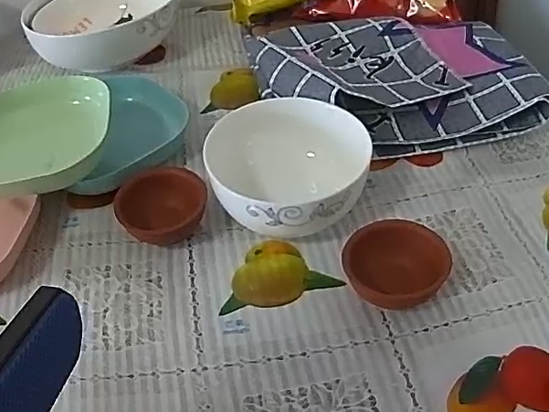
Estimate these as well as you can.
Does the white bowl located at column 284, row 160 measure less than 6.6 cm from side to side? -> no
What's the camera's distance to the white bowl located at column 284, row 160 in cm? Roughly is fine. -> 44 cm
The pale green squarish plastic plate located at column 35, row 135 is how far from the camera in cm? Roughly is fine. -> 45 cm
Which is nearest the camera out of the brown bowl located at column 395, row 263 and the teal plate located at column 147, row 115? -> the brown bowl
